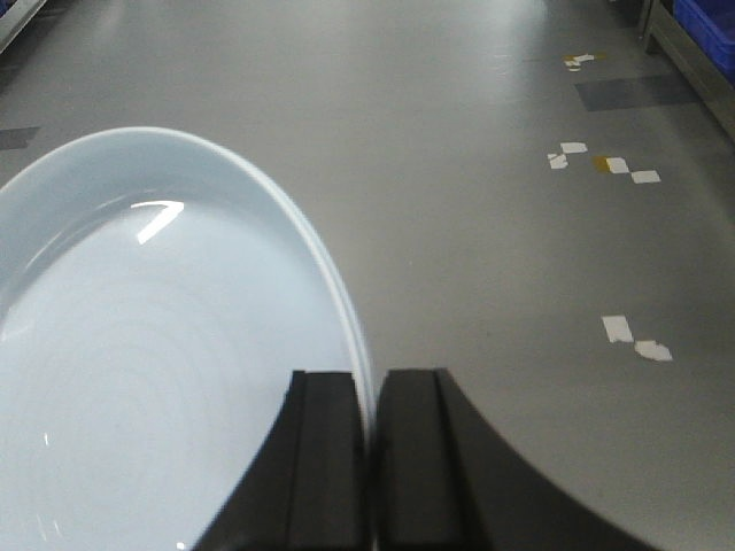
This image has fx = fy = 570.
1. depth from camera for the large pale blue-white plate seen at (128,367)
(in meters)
0.162 meters
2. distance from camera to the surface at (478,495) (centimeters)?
7.4 centimeters
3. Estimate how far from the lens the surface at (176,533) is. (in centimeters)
14.9 centimeters
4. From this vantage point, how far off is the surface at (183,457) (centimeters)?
15.2 centimeters
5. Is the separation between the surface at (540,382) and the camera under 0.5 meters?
No
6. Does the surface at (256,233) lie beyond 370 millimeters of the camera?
No
